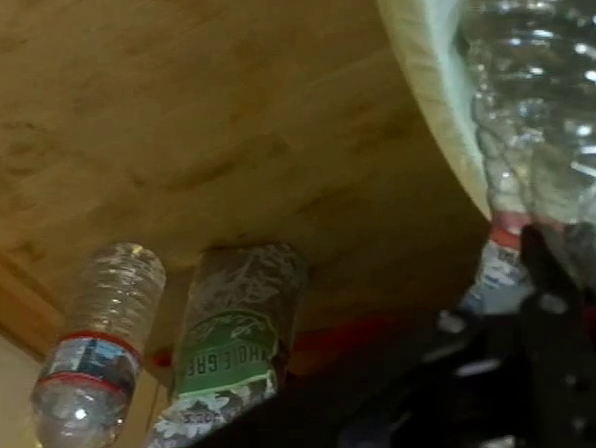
Input: i need the depth for pixel x=106, y=332
Output: Looking through the camera, pixel x=106, y=332 is about 22.2 inches away.
Input: Can you tell me which is farther away, pixel x=131, y=71 or pixel x=381, y=387?
Output: Comparing pixel x=131, y=71 with pixel x=381, y=387, the object at greater depth is pixel x=131, y=71.
Input: Tell me the distance between the camera and pixel x=351, y=119.
Output: The estimated depth of pixel x=351, y=119 from the camera is 21.0 inches.
Input: How far is pixel x=394, y=201 from me, looking through this camera?
Output: In camera coordinates, pixel x=394, y=201 has a depth of 23.0 inches.
Input: At what distance from the camera does pixel x=387, y=55 appear?
Output: The depth of pixel x=387, y=55 is 19.4 inches.
Input: At what distance from the camera does pixel x=377, y=217 appear?
Output: In camera coordinates, pixel x=377, y=217 has a depth of 23.6 inches.
Input: Pixel x=377, y=217 to pixel x=106, y=332, how far?
Output: Going straight from pixel x=377, y=217 to pixel x=106, y=332 covers 8.7 inches.
